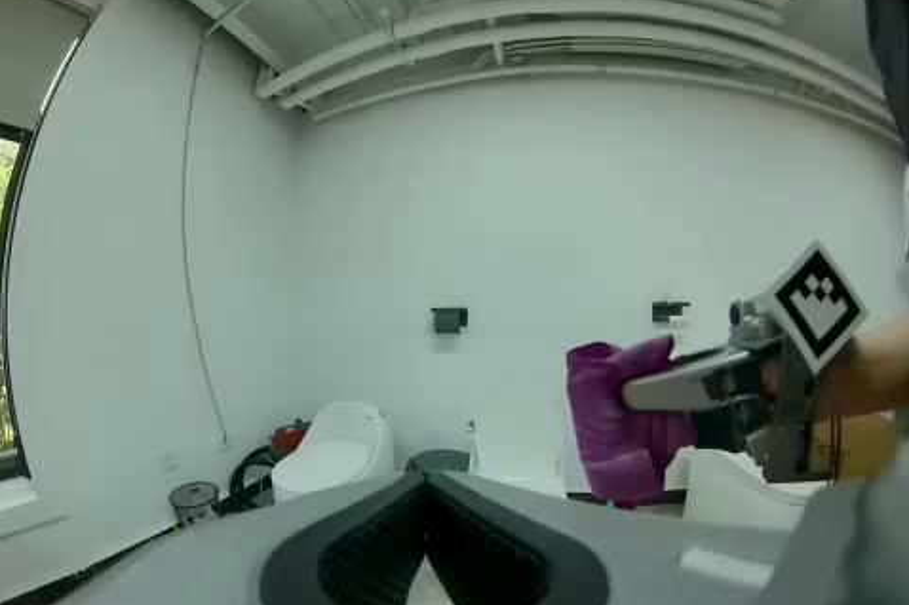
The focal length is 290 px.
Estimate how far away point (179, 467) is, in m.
1.065
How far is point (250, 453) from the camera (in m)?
1.484
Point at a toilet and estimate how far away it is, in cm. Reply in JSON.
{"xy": [350, 446], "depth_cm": 128.3}
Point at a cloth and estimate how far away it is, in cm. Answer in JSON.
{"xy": [628, 448], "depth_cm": 20.1}
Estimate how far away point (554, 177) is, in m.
1.354
